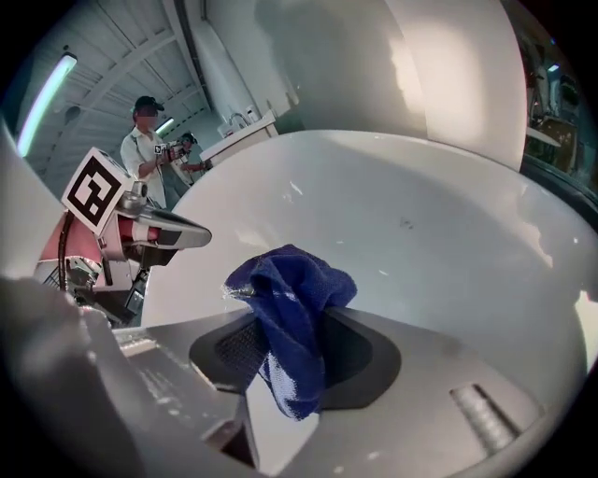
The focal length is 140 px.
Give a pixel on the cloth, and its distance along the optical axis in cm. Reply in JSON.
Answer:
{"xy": [294, 318], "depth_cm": 8.4}

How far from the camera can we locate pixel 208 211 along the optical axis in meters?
0.549

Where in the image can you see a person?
(145, 154)

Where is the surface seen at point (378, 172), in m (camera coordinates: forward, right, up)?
(0.337, 0.218, 0.179)

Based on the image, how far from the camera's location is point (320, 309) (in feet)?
0.292

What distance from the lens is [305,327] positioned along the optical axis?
3.23 inches

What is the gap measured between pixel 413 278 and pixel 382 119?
552mm

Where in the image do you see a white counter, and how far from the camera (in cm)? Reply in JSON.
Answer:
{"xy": [248, 130], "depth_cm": 68.2}

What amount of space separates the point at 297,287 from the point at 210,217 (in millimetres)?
607

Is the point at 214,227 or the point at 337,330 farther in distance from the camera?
the point at 214,227

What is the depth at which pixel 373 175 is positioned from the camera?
14.11 inches

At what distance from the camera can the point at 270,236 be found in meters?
0.667

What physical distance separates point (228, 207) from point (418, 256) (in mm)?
733

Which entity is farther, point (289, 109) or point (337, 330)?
point (289, 109)

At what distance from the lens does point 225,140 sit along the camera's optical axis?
2.169ft

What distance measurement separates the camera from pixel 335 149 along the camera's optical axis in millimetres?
424

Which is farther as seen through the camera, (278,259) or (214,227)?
(214,227)

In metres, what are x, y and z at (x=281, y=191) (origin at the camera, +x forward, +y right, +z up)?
(0.658, -0.085, 0.220)

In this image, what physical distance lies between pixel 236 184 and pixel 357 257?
63.7 cm

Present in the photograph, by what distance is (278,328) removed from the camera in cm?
7.9
